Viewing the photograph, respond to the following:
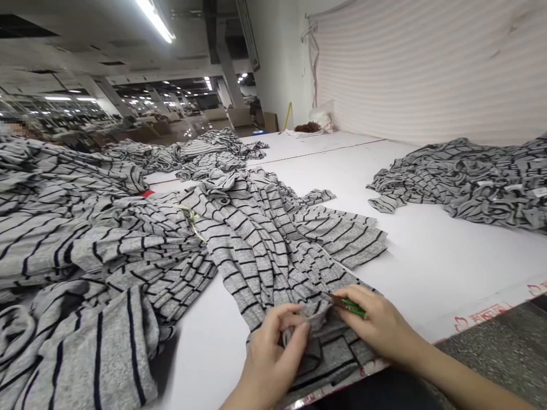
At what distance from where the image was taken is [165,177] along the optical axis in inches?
50.68

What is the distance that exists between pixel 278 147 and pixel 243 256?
137.7 centimetres

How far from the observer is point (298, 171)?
101.6cm

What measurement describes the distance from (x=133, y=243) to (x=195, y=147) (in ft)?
3.843

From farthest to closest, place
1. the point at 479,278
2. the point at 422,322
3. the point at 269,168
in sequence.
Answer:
the point at 269,168 → the point at 479,278 → the point at 422,322

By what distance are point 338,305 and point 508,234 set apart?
590 millimetres

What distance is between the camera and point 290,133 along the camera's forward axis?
186.2 cm

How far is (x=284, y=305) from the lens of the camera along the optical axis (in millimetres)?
244

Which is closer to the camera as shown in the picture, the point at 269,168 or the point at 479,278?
the point at 479,278

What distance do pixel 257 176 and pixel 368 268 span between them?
0.451m

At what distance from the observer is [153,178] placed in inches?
51.65

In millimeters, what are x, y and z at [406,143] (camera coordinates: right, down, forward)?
(941, -578, 1152)

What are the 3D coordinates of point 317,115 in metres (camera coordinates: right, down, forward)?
(0.466, -1.244, 1.810)

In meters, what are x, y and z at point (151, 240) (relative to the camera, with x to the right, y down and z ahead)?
(-0.262, 0.104, 0.418)

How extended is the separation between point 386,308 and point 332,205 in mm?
471

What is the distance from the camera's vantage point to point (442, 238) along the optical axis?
443 millimetres

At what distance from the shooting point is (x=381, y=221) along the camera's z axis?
537mm

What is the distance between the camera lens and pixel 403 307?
32.3 centimetres

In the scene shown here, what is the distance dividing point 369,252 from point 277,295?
0.849ft

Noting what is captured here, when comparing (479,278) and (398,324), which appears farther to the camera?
(479,278)

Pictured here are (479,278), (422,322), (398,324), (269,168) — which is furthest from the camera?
(269,168)

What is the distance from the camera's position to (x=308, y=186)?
81.9cm
